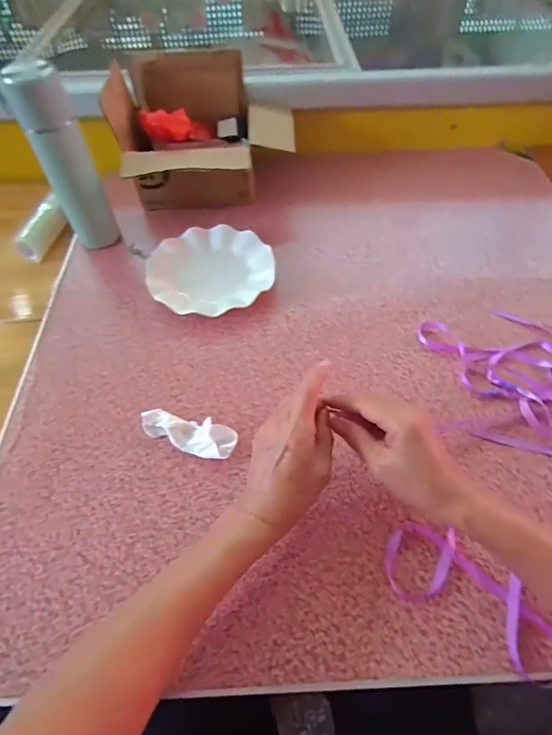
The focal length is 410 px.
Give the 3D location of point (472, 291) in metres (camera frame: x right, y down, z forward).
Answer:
(0.281, -0.109, 0.589)

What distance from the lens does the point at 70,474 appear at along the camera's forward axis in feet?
1.460

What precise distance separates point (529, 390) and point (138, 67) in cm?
74.7

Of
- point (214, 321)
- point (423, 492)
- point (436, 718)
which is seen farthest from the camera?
point (214, 321)

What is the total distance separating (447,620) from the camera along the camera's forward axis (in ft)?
1.187

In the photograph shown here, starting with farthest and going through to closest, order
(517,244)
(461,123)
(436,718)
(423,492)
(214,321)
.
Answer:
1. (461,123)
2. (517,244)
3. (214,321)
4. (436,718)
5. (423,492)

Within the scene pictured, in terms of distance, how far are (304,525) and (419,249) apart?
1.487 ft

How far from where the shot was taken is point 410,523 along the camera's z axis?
41.2 centimetres

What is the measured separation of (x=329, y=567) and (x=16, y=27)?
224.2 cm

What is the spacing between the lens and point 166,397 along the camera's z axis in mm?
499

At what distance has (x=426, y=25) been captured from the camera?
161.8cm

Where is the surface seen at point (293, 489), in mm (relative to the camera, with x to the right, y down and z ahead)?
(15, 105, 351)

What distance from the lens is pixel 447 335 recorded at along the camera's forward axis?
1.762 feet

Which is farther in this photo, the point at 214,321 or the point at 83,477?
the point at 214,321

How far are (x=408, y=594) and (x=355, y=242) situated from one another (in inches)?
19.48

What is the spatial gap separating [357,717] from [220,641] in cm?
16.3

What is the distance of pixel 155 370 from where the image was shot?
1.713ft

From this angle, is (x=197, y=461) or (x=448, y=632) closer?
(x=448, y=632)

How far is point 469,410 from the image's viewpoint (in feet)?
1.575

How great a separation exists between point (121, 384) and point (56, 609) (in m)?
0.241

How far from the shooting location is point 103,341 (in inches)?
21.50

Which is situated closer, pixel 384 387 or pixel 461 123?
pixel 384 387

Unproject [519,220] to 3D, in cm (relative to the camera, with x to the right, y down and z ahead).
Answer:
(40.4, -24.4, 68.2)
